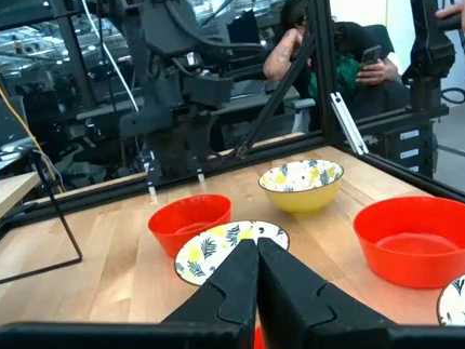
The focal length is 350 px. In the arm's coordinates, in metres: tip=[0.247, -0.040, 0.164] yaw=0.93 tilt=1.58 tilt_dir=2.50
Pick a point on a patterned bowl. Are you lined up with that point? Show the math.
Patterned bowl: pixel (203, 253)
Going straight down, the gripper lands: below the picture
Offset right in the picture ≈ -0.065 m
Offset up in the picture ≈ 0.257 m
Picture right, in the arm's axes = (cos(yaw), sin(yaw)) = (cos(0.93), sin(0.93)) = (0.598, 0.802)
Picture up, in the arm's axes = (-sin(yaw), cos(yaw)) = (-0.802, 0.598)
Move = offset right × picture right + offset up × picture up = -0.065 × (0.598, 0.802) + 0.257 × (-0.802, 0.598) = (-0.245, 0.102) m
New position = tip + move = (0.247, -0.040) + (-0.245, 0.102) = (0.002, 0.062) m
Length of the move = √((-0.245)² + 0.102²) = 0.265 m
Lined up (within 0.02 m)? 0.265 ≥ 0.02, so no
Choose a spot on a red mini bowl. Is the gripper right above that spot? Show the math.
Red mini bowl: pixel (422, 233)
Going straight down, the gripper lands: below the picture
Offset right in the picture ≈ 0.182 m
Offset up in the picture ≈ 0.261 m
Picture right, in the arm's axes = (cos(yaw), sin(yaw)) = (cos(0.93), sin(0.93)) = (0.598, 0.802)
Picture up, in the arm's axes = (-sin(yaw), cos(yaw)) = (-0.802, 0.598)
Move = offset right × picture right + offset up × picture up = 0.182 × (0.598, 0.802) + 0.261 × (-0.802, 0.598) = (-0.100, 0.302) m
New position = tip + move = (0.247, -0.040) + (-0.100, 0.302) = (0.147, 0.262) m
Length of the move = √((-0.100)² + 0.302²) = 0.318 m
Lined up (within 0.02 m)? 0.318 ≥ 0.02, so no
